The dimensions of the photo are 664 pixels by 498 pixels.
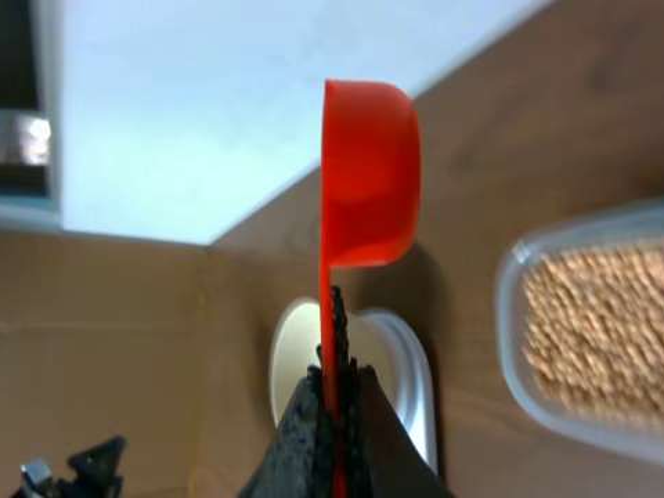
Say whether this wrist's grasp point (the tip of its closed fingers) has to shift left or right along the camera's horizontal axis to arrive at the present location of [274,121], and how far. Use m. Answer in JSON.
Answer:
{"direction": "left", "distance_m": 0.070}

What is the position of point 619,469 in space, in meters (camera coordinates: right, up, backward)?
(0.186, -0.143, -0.292)

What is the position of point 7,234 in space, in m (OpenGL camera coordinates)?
(-0.729, 0.033, -0.988)

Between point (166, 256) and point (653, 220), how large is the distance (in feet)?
3.561

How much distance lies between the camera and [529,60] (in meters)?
0.381

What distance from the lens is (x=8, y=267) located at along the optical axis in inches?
38.63

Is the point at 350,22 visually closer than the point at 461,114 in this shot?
Yes

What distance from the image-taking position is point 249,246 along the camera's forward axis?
0.925 metres

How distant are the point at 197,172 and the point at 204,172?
11 mm

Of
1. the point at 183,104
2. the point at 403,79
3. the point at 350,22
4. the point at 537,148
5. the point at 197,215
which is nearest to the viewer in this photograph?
the point at 537,148

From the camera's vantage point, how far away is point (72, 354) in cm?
101.4

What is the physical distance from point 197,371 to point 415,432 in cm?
84.4

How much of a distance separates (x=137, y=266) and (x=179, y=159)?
1.739 feet

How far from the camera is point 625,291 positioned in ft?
0.849

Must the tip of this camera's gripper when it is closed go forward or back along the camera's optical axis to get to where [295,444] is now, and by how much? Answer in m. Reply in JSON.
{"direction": "back", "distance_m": 0.028}

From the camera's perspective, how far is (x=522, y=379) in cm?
28.2

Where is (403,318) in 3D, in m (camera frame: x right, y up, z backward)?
(0.077, -0.076, -0.489)

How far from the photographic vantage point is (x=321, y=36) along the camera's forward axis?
411 mm

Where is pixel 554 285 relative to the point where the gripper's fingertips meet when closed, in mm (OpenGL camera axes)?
(142, 11, -190)

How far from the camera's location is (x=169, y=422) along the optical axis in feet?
3.581

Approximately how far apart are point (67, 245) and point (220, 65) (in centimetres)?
79.9

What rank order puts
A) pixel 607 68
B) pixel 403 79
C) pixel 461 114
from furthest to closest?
pixel 403 79
pixel 461 114
pixel 607 68

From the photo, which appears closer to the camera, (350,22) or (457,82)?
(350,22)

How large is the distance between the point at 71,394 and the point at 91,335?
0.447 ft

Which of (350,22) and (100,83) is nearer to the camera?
(350,22)

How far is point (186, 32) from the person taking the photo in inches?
15.88

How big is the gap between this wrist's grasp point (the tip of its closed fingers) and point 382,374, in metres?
0.336
